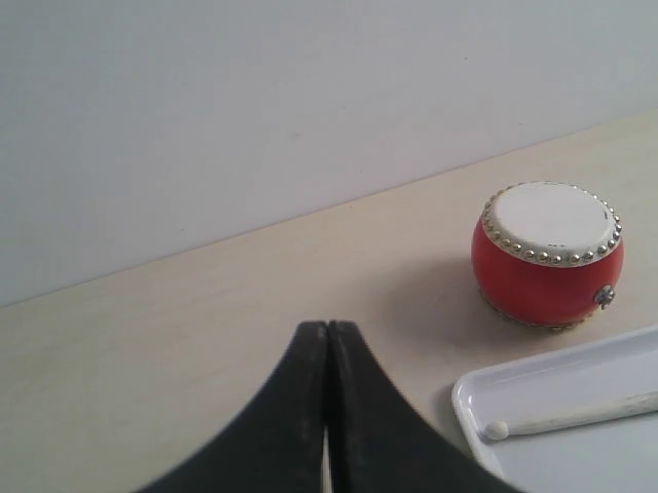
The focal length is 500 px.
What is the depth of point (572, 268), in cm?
44.9
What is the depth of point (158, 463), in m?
0.458
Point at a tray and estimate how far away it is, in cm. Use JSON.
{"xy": [611, 456], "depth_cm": 41.0}
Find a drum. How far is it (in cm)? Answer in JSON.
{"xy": [547, 249], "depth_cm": 45.4}
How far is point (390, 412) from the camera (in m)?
0.078
